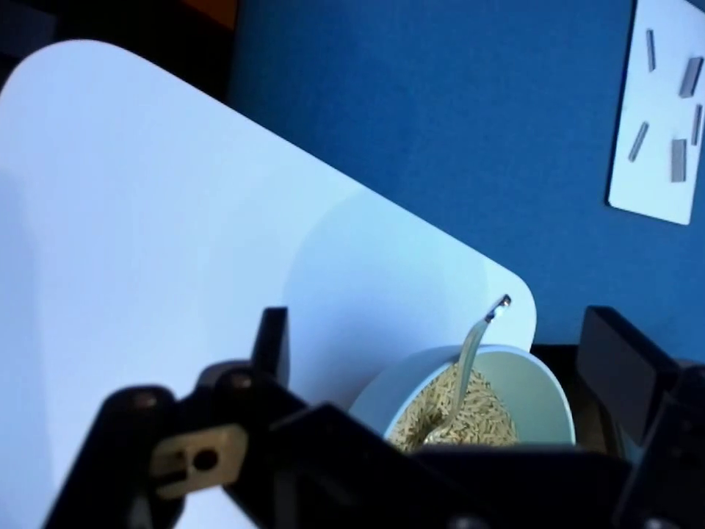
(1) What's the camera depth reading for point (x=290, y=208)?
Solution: 28.9cm or so.
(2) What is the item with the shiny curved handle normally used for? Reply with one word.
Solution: Eating
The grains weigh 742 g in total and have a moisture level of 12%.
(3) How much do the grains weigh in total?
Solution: 742 g
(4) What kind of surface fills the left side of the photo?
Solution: It is a smooth, pale surface with rounded corners, like a white tabletop.
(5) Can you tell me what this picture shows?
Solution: A dark gripper is over a pale bowl of rice-like grains with a spoon standing in it, next to a blue area and a white panel with small grey pieces on it.
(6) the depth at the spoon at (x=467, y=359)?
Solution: Around 26.1cm.
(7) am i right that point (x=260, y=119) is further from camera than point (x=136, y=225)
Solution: yes
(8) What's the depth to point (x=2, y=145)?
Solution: Approximately 21.4cm.
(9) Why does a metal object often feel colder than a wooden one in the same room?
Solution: Metal conducts heat away from your hand faster than wood does.
